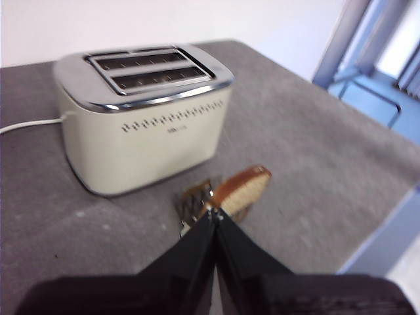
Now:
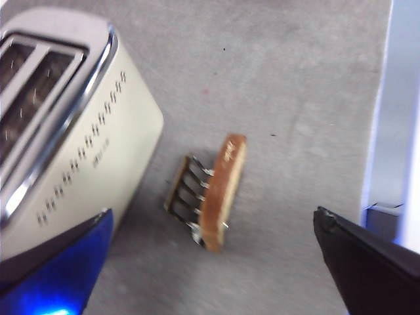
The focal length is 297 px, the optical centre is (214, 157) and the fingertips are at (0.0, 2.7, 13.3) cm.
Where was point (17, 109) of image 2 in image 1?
[152, 76]
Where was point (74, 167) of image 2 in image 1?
[160, 120]
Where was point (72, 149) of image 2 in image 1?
[166, 111]
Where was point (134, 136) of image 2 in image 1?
[196, 142]
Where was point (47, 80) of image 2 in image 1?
[179, 76]
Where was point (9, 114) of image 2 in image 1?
[146, 75]
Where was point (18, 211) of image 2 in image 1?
[120, 110]
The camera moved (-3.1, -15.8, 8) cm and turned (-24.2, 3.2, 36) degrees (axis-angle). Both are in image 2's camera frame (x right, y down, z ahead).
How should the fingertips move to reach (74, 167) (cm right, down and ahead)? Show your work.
In image 1: (160, 120)
Lens distortion: small
Corrected for the turn = (160, 120) rotated by (24.2, -3.2, -36) degrees = (81, 38)
Shift in y = 38 − 167 = -129 px
Pixels from centre = 38 − 157 = -119 px
Depth = (focal length × move down − pixels from centre × move ahead) ÷ shift = (297 × (-15.8) − (-119) × 8) ÷ (-129) = (-4692.6 − (-952)) ÷ (-129) = -3740.6 ÷ (-129) = 29.0 cm
Right of the camera = (x − centre x) × depth ÷ focal length = (74 − 214) × 29.0 ÷ 297 = -13.7 cm
Down from the camera = (y − centre y) × depth ÷ focal length = (167 − 157) × 29.0 ÷ 297 = 1.0 cm
From the fingertips = (right, down, depth) − fingertips = (-13.7, 1.0, 29.0) − (0.0, 2.7, 13.3) = (-13.7, -1.7, 15.7) cm
Is that point where the fingertips would close? no
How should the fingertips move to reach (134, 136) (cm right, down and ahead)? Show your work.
In image 1: (196, 142)
Lens distortion: small
Corrected for the turn = (196, 142) rotated by (24.2, -3.2, -36) degrees = (130, 35)
Shift in y = 35 − 136 = -101 px
Pixels from centre = 35 − 157 = -122 px
Depth = (focal length × move down − pixels from centre × move ahead) ÷ shift = (297 × (-15.8) − (-122) × 8) ÷ (-101) = (-4692.6 − (-976)) ÷ (-101) = -3716.6 ÷ (-101) = 36.8 cm
Right of the camera = (x − centre x) × depth ÷ focal length = (134 − 214) × 36.8 ÷ 297 = -9.9 cm
Down from the camera = (y − centre y) × depth ÷ focal length = (136 − 157) × 36.8 ÷ 297 = -2.6 cm
From the fingertips = (right, down, depth) − fingertips = (-9.9, -2.6, 36.8) − (0.0, 2.7, 13.3) = (-9.9, -5.3, 23.5) cm
Is that point where the fingertips would close? no
